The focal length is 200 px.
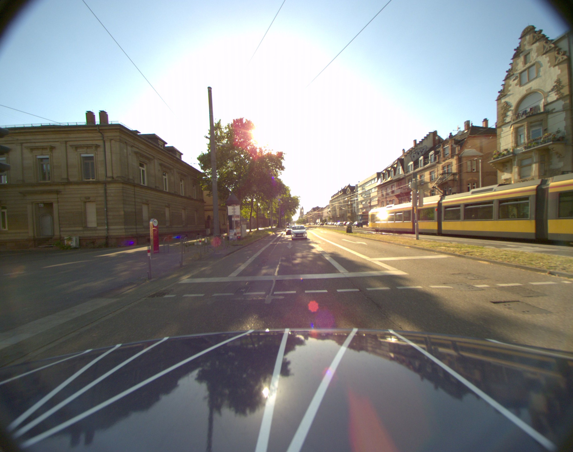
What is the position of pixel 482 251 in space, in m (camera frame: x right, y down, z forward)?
(8.18, 0.97, 8.47)

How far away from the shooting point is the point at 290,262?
8.97 m

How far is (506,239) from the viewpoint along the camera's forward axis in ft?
37.5

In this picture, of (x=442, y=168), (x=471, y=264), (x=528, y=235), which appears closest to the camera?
(x=471, y=264)

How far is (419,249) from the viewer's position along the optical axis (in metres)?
10.0

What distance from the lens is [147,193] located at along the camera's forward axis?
19.2m

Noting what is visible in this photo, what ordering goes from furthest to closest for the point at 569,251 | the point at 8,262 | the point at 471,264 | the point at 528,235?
1. the point at 8,262
2. the point at 528,235
3. the point at 569,251
4. the point at 471,264

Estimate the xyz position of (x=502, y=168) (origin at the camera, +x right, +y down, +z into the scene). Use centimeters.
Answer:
(2644, -734, 2472)

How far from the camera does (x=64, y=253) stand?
14625 mm

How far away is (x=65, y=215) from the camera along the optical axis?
16.4 m

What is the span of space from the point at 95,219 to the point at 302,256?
58.9 ft

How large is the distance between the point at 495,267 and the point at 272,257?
855 centimetres

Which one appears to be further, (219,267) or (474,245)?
(474,245)

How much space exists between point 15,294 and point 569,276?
14.0 meters

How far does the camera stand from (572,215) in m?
8.73

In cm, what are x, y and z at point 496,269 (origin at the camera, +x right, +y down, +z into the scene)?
(638, 127, 616)

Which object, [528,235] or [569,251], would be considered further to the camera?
[528,235]

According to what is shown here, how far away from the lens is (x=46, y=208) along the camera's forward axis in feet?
56.7

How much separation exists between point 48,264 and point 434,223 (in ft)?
83.0

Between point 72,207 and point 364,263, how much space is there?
22.4m

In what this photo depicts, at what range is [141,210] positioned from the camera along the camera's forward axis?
18.4m

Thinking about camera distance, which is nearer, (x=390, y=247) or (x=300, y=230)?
(x=390, y=247)

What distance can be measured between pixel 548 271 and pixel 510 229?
26.8 feet
